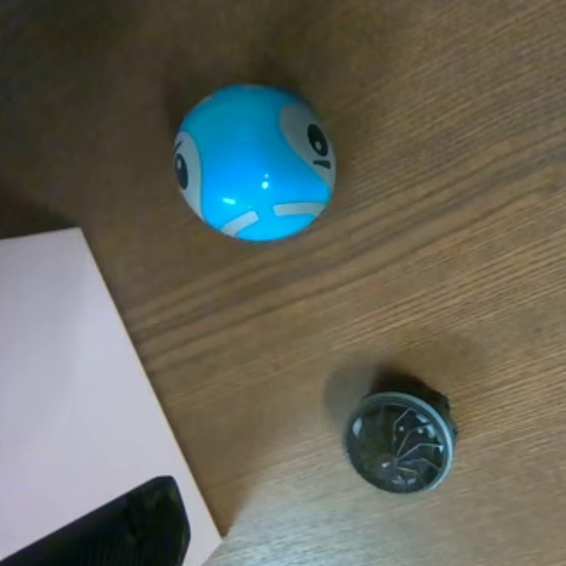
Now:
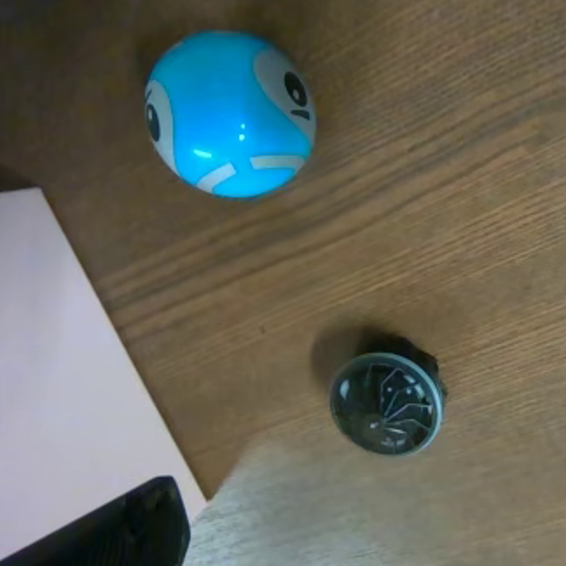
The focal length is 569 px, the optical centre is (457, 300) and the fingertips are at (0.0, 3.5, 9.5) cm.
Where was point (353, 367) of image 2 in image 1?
[366, 406]
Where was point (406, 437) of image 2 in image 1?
[417, 476]
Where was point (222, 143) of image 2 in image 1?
[246, 191]
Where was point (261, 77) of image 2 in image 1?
[285, 130]
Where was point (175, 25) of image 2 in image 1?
[203, 76]
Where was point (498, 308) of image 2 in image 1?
[509, 349]
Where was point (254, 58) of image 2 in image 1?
[279, 112]
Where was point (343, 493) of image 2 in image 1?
[352, 529]
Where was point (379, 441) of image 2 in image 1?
[390, 479]
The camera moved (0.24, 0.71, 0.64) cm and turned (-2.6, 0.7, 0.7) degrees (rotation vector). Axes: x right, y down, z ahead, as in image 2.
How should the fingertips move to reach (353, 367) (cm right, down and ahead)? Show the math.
Same point in image 1: (366, 406)
Lens distortion: small
Without the rotation = (366, 406) rotated by (2.6, -0.7, -0.7) degrees = (361, 381)
Disparity in y = 381 - 367 = 14 px
Pixels from centre = 381 - 300 = 81 px
Depth = (focal length × move down - pixels from centre × move ahead) / disparity = (569 × 0.71 - 81 × 0.64) / 14 = (403.99 - 51.84) / 14 = 352.15 / 14 = 25.2 cm
Right of the camera = (x - centre x) × depth / focal length = (353 - 457) × 25.2 / 569 = -4.6 cm
Down from the camera = (y - centre y) × depth / focal length = (367 - 300) × 25.2 / 569 = 3.0 cm
Offset = (right, down, depth) - fingertips = (-4.6, 3.0, 25.2) - (0.0, 3.5, 9.5) = (-4.6, -0.5, 15.7) cm
Is that point where the fingertips would close? no
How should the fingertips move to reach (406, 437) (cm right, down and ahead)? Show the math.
Same point in image 1: (417, 476)
Lens distortion: small
Without the rotation = (417, 476) rotated by (2.6, -0.7, -0.7) degrees = (413, 449)
Disparity in y = 449 - 437 = 12 px
Pixels from centre = 449 - 300 = 149 px
Depth = (focal length × move down - pixels from centre × move ahead) / disparity = (569 × 0.71 - 149 × 0.64) / 12 = (403.99 - 95.36) / 12 = 308.63 / 12 = 25.7 cm
Right of the camera = (x - centre x) × depth / focal length = (406 - 457) × 25.7 / 569 = -2.3 cm
Down from the camera = (y - centre y) × depth / focal length = (437 - 300) × 25.7 / 569 = 6.2 cm
Offset = (right, down, depth) - fingertips = (-2.3, 6.2, 25.7) - (0.0, 3.5, 9.5) = (-2.3, 2.7, 16.2) cm
Is that point where the fingertips would close? no
